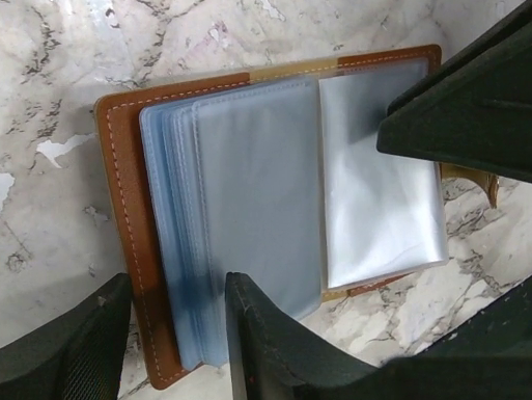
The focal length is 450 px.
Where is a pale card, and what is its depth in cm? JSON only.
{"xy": [378, 189], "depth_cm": 19.1}
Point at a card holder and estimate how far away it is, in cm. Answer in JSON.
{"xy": [124, 198], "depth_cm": 14.7}
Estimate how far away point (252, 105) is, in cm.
15.0
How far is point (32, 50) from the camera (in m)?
0.13
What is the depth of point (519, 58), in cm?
13.8
